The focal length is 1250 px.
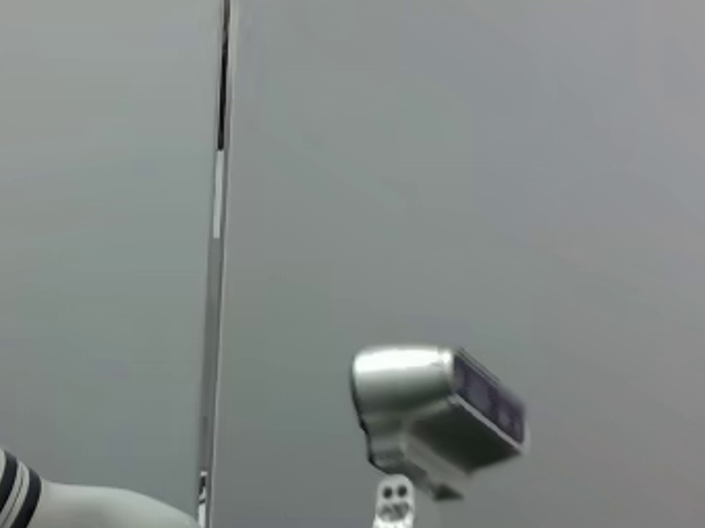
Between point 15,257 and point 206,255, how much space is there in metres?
0.111

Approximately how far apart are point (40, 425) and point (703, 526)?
41.2cm

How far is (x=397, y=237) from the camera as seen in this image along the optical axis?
76.6cm

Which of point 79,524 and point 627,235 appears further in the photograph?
point 627,235

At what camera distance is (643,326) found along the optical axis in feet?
2.594

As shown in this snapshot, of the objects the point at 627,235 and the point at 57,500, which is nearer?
the point at 57,500

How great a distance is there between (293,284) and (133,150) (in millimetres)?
124

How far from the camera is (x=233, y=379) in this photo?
74.5 cm

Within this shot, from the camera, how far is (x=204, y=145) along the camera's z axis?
749 millimetres

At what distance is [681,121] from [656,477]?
0.727ft

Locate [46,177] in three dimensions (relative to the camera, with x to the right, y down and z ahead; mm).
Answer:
(-179, -51, 731)

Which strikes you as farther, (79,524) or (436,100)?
(436,100)

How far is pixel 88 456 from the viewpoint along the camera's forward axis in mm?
727

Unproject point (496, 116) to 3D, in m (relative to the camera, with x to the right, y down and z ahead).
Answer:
(0.087, -0.089, 0.781)

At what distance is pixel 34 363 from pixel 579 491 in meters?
0.341

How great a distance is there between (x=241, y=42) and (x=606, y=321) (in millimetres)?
281

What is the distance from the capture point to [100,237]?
735 millimetres

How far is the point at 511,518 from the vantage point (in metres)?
0.770

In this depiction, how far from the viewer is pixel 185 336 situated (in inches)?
29.18

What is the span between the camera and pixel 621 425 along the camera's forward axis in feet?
2.574

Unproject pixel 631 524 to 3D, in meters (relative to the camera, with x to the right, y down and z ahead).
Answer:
(0.172, 0.162, 0.782)
